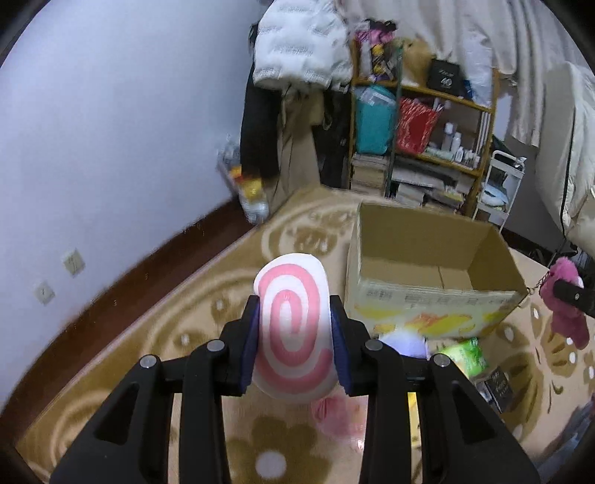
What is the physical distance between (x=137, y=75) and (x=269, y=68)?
55.7 centimetres

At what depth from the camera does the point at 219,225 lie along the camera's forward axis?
1.276m

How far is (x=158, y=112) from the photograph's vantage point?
2.425 feet

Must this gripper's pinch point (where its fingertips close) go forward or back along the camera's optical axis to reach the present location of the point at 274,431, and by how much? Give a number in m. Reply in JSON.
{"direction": "forward", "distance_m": 0.054}

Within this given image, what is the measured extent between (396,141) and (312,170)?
0.446 metres

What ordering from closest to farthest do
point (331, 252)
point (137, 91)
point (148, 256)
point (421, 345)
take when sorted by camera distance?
point (421, 345)
point (331, 252)
point (137, 91)
point (148, 256)

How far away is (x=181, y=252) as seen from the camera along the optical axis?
110.3 centimetres

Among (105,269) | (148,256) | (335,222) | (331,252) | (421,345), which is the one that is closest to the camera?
(421,345)

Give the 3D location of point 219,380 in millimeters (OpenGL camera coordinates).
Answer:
(-24, -44, -61)

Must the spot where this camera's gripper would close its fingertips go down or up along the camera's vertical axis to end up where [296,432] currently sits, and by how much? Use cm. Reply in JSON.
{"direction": "down", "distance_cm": 16.8}

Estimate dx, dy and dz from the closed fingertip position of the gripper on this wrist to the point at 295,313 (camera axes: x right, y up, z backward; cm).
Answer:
(0.1, 0.3, 2.9)

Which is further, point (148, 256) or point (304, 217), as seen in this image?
point (148, 256)

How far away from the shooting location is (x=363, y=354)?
0.232 feet

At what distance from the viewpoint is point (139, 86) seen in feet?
1.988

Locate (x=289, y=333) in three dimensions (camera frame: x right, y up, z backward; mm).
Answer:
(-2, -40, -96)

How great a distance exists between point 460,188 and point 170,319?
128.9cm

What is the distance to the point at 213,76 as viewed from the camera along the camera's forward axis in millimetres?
860

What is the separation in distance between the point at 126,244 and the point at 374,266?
1014 millimetres

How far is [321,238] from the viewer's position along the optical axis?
447 millimetres

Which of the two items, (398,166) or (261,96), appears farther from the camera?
(398,166)

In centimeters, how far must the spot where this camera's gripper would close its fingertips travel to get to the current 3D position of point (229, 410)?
18.3

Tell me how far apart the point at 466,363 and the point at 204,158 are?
1.216 meters

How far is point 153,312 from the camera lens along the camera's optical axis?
0.318 m

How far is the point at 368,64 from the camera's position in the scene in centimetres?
75.6

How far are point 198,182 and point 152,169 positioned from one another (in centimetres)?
27.1

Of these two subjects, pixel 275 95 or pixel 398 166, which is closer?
pixel 275 95

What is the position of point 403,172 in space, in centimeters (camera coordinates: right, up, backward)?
(55.0, 35.1, -102.4)
